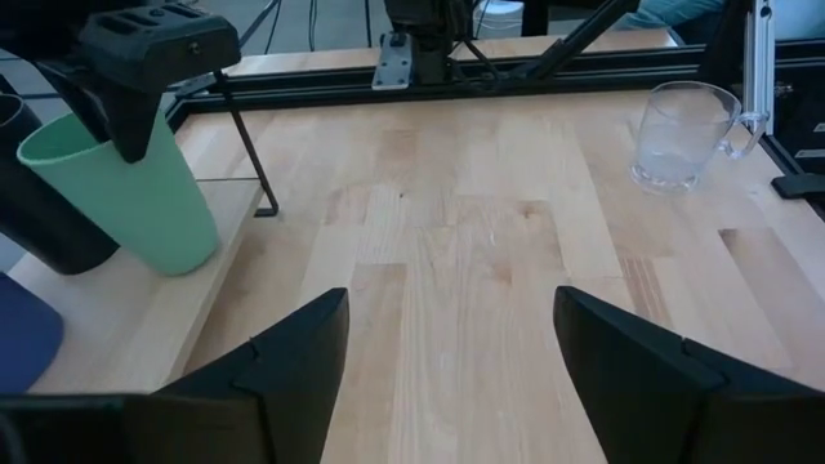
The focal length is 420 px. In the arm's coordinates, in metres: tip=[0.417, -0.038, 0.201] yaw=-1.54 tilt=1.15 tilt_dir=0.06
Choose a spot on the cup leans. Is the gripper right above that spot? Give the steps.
Cup leans: pixel (135, 193)
Where the gripper would land: below the image
Error right in the image ≈ -0.204 m
Error up in the image ≈ 0.155 m
Image right, in the arm's axes = (cos(yaw), sin(yaw)) = (cos(-1.54), sin(-1.54)) = (0.031, -1.000)
Image up, in the arm's axes = (-sin(yaw), cos(yaw)) = (1.000, 0.031)
Move = error right * image right + error up * image up = -0.204 * (0.031, -1.000) + 0.155 * (1.000, 0.031) = (0.149, 0.209) m
New position = tip + move = (0.417, -0.038) + (0.149, 0.209) = (0.566, 0.171) m
Length of the move = sqrt(0.149^2 + 0.209^2) = 0.257 m
Lined up (within 0.02 m)? 0.257 >= 0.02, so no
